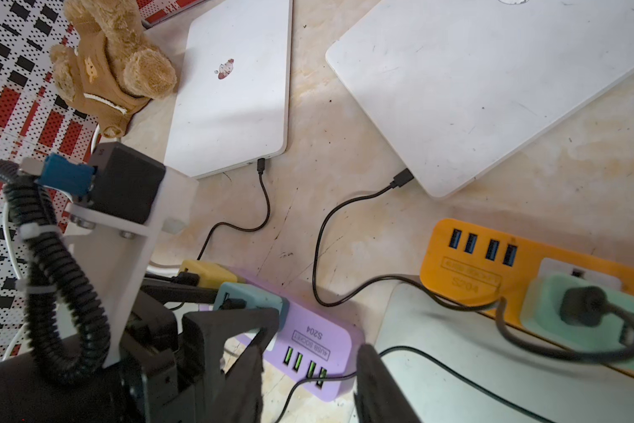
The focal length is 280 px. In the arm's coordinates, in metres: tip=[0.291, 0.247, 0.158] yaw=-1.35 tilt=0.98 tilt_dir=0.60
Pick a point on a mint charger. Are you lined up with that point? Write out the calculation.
Mint charger: pixel (596, 324)
Where the gripper would land if it went straight down: (397, 357)
Offset right in the picture ≈ 0.095 m
Offset up in the picture ≈ 0.015 m
Picture right, in the arm's axes = (cos(yaw), sin(yaw)) = (cos(-1.35), sin(-1.35)) = (0.219, -0.976)
Picture up, in the arm's axes = (-sin(yaw), cos(yaw)) = (0.976, 0.219)
Move = offset right * picture right + offset up * picture up = 0.095 * (0.219, -0.976) + 0.015 * (0.976, 0.219) = (0.035, -0.089) m
Target = tip + move = (0.291, 0.247) + (0.035, -0.089) = (0.326, 0.158) m
Length of the move = sqrt(0.035^2 + (-0.089)^2) = 0.096 m
Lined up (within 0.02 m)? 0.096 >= 0.02, so no
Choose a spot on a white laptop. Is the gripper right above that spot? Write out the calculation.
White laptop: pixel (236, 94)
Where the gripper would land if it went straight down: (397, 357)
Offset right in the picture ≈ -0.174 m
Offset up in the picture ≈ 0.297 m
Picture right, in the arm's axes = (cos(yaw), sin(yaw)) = (cos(-1.35), sin(-1.35)) = (0.219, -0.976)
Picture up, in the arm's axes = (-sin(yaw), cos(yaw)) = (0.976, 0.219)
Move = offset right * picture right + offset up * picture up = -0.174 * (0.219, -0.976) + 0.297 * (0.976, 0.219) = (0.252, 0.235) m
Target = tip + move = (0.291, 0.247) + (0.252, 0.235) = (0.543, 0.482) m
Length of the move = sqrt(0.252^2 + 0.235^2) = 0.345 m
Lined up (within 0.02 m)? 0.345 >= 0.02, so no
